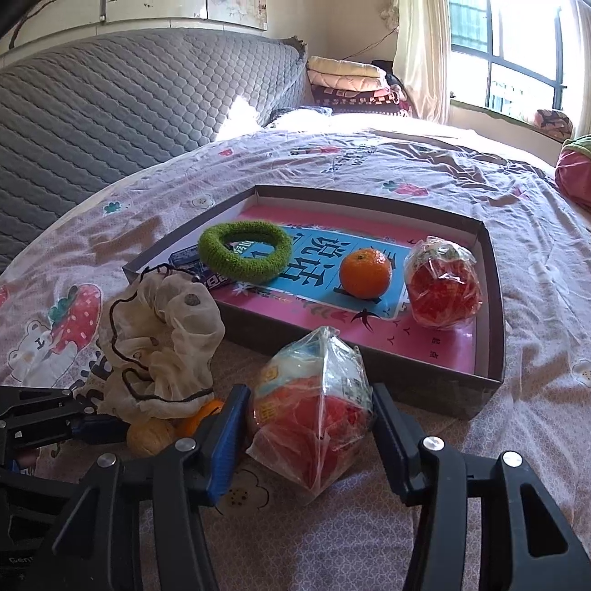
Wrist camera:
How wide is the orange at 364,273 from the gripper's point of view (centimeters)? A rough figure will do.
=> My estimate is 4cm.
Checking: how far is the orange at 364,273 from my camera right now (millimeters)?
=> Estimated at 191mm.
